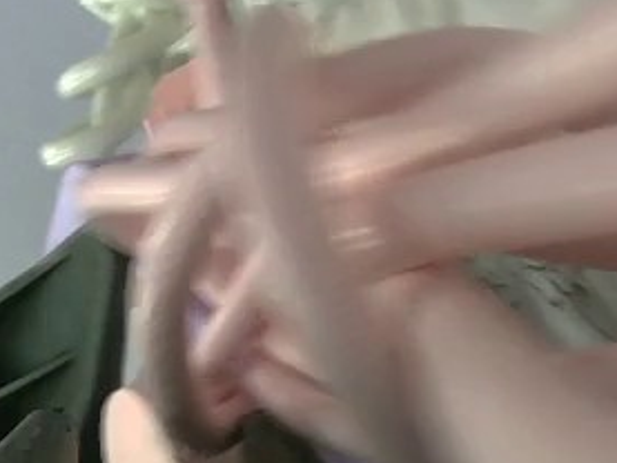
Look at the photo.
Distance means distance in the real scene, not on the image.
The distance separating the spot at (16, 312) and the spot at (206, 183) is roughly 0.12m.
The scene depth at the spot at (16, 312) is 0.22m.
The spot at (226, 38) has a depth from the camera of 0.13m.
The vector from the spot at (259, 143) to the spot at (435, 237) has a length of 0.02m.
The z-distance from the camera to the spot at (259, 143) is 0.10m.
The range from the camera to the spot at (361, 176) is 0.10m.
